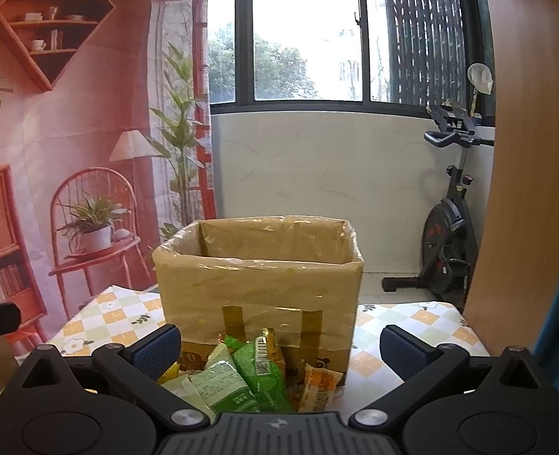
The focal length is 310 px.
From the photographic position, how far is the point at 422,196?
165.9 centimetres

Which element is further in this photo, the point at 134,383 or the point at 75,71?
the point at 75,71

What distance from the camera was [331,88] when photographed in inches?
66.97

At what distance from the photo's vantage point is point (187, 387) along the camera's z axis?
0.916ft

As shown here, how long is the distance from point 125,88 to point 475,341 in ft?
4.634

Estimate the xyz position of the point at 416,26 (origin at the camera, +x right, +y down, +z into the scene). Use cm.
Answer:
(84.7, -127.2, 151.8)

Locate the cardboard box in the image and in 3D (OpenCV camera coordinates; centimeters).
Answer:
[258,291], at (-2.7, 8.2, 39.9)

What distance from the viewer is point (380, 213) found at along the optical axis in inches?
68.08

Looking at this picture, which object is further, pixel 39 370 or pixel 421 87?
pixel 421 87

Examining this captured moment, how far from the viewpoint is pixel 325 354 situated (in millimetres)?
421

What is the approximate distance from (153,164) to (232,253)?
886 mm

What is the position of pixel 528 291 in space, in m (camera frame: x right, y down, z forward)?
(0.429, 0.099, 0.403)

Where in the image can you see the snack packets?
[248, 375]

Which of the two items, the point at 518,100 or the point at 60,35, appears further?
the point at 60,35

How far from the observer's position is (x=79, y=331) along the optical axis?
56.3 cm

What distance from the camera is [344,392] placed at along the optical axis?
1.423 ft

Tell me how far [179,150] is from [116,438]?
1.469 meters

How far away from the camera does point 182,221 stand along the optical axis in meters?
1.459

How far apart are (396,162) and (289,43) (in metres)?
0.944
